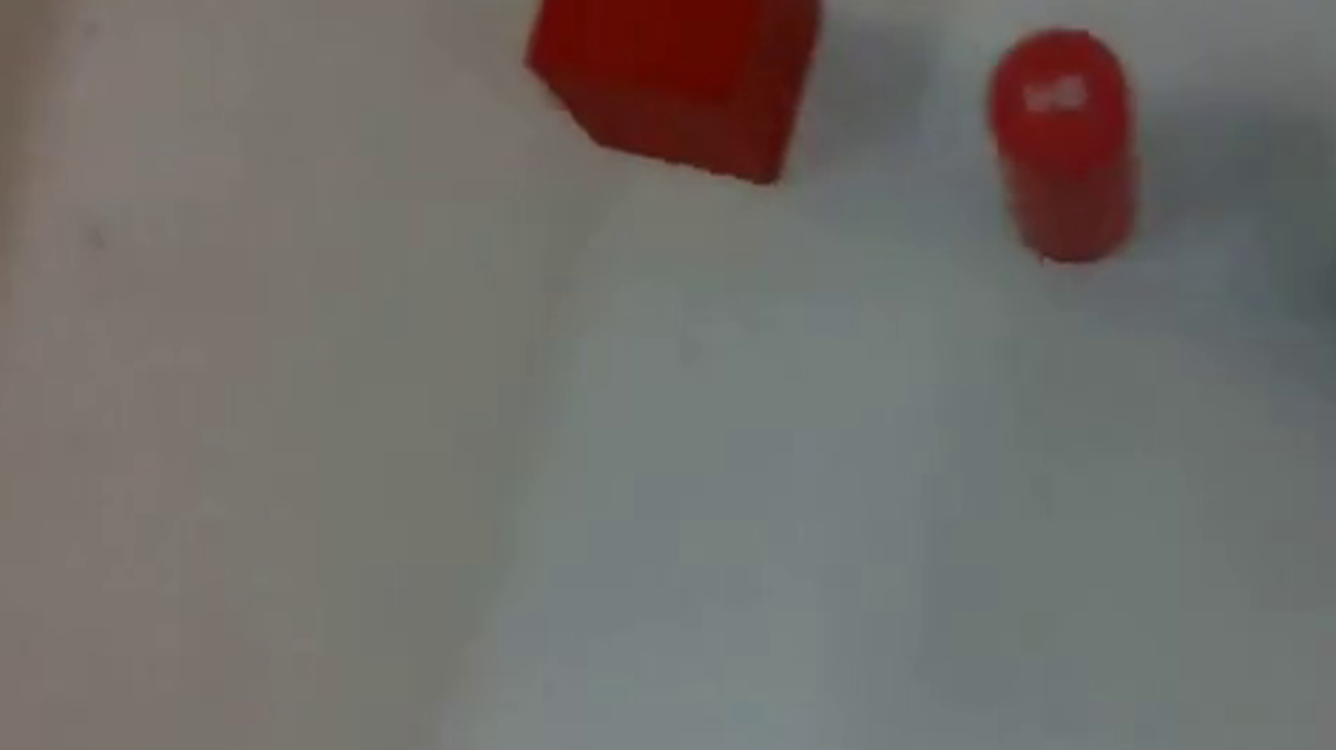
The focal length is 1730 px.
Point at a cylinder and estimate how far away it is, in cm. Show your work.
Position in the image: (1058, 100)
Edge pixels: (1000, 148), (1133, 141)
Span in pixels = √((1133 - 1000)² + (148 - 141)²) = 133 px
Real span ≈ 2.5 cm
Depth = focal length · real span / span in pixels = 1730 · 2.5 / 133 = 32.5 cm
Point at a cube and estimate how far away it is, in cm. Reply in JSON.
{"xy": [680, 15], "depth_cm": 37.1}
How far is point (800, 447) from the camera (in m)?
0.404
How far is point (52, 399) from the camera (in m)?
0.446
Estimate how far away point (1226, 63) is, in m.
0.403
